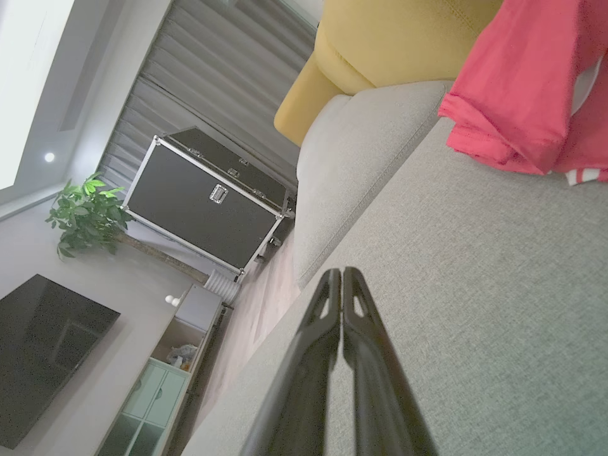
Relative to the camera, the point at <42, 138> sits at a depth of 3.24 meters.
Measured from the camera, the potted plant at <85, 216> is 3.09 meters away.
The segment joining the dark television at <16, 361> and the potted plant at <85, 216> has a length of 1.42 meters.
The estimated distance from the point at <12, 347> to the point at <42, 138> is 2.06 meters.
